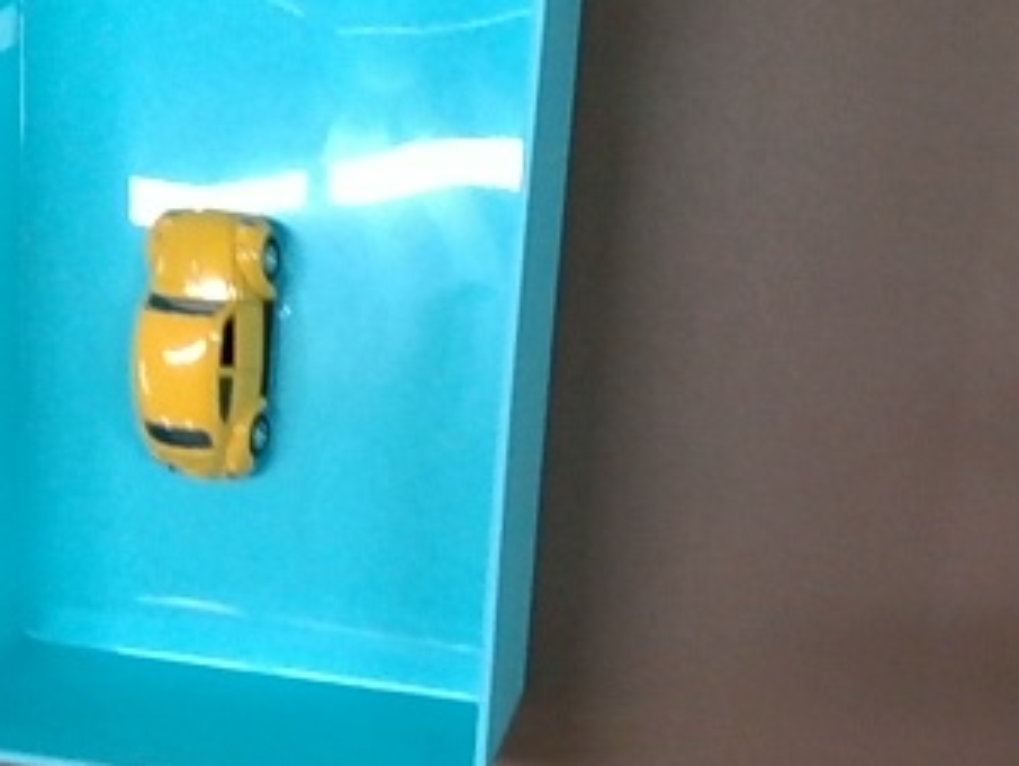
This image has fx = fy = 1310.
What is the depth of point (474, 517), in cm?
52.7
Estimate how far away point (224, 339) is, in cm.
49.2
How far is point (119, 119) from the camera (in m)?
0.509
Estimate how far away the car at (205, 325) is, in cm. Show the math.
Physical size ≈ 10.2 cm
Edges: (195, 477), (213, 211)
Size in the image = √((213 - 195)² + (477 - 211)²) = 267 px
Depth = focal length × physical size / size in the image = 1310 × 10.2 / 267 = 50.0 cm
